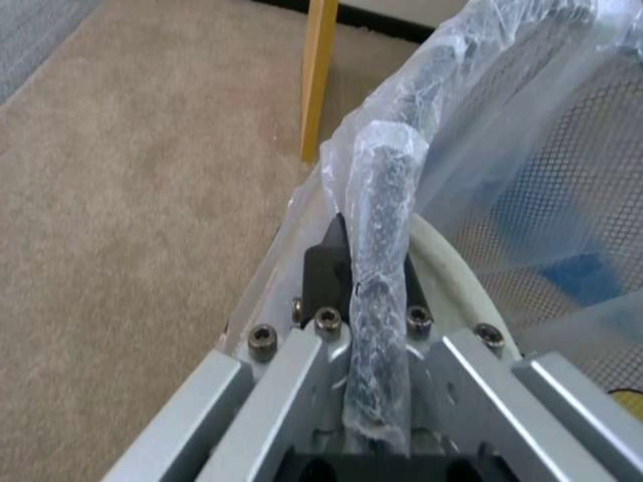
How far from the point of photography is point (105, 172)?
553 mm

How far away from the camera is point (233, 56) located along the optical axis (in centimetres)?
86.5

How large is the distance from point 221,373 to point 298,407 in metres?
0.020

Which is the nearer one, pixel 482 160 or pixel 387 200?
pixel 387 200

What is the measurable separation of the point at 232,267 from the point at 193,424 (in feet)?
1.454

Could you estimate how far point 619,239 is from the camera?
7.03 inches

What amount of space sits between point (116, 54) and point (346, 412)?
2.967 ft

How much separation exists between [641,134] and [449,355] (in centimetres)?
15.5

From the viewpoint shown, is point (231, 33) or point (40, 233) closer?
point (40, 233)

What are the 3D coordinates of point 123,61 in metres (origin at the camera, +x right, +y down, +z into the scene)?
(-0.454, -0.311, 0.748)

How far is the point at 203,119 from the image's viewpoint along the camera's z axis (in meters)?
0.686

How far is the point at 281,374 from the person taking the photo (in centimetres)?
7.6

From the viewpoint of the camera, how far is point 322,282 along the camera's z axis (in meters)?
0.105

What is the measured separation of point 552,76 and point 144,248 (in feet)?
1.660

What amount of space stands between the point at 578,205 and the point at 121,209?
1.875 ft

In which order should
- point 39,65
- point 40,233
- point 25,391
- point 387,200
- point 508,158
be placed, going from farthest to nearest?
point 39,65 > point 40,233 > point 25,391 > point 508,158 > point 387,200

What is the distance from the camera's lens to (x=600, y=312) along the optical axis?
195mm

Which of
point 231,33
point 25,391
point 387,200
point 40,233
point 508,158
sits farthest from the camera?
point 231,33

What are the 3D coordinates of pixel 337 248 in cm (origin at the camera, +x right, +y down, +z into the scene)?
(0.6, 0.2, 11.7)

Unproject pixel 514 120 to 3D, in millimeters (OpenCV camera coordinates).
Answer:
(94, -44, 157)

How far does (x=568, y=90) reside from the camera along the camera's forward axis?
0.150 m

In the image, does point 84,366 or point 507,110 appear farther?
point 84,366

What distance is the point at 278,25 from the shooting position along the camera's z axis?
1037mm
